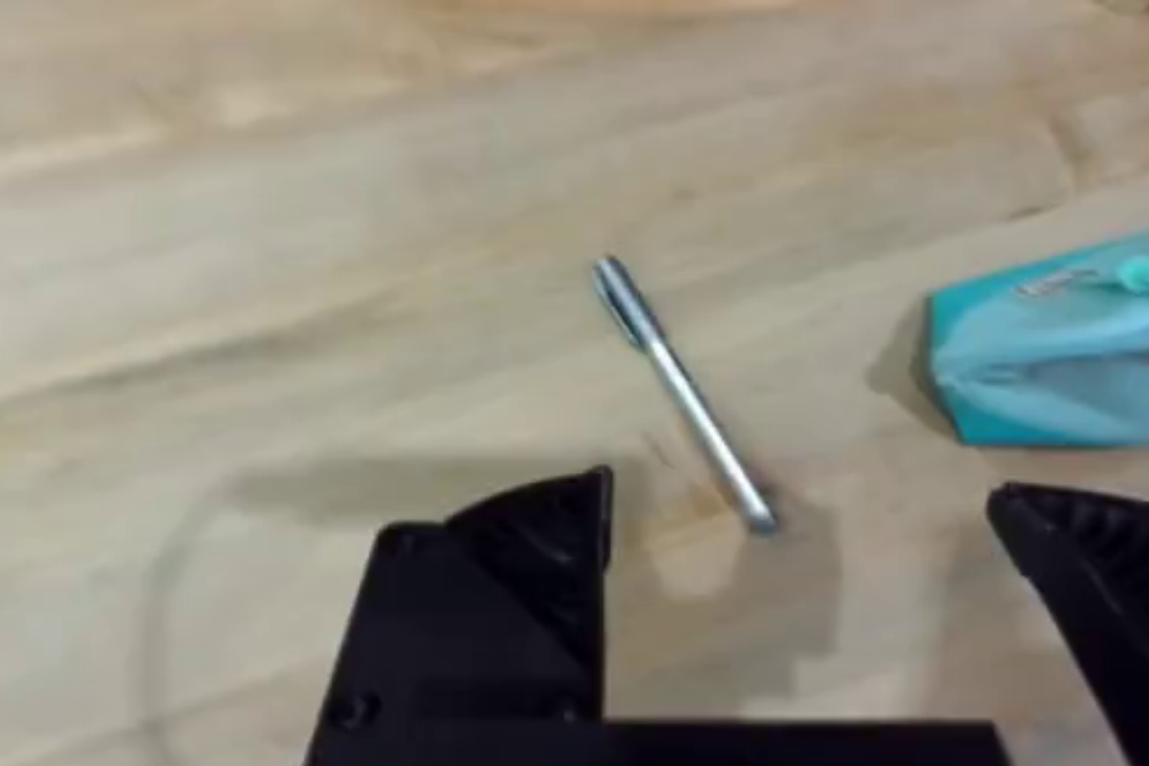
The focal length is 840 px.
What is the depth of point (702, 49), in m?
0.409
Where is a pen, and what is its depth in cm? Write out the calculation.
Pixel: (623, 300)
Opposite edges: (599, 260), (764, 532)
Span in pixels = sqrt((764 - 599)^2 + (532 - 260)^2) = 318 px
Actual span ≈ 14.2 cm
Depth = focal length * actual span / span in pixels = 840 * 14.2 / 318 = 37.5 cm
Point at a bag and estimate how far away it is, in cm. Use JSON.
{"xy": [1113, 344], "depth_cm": 32.2}
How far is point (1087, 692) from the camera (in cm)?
39.7
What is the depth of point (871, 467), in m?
0.393
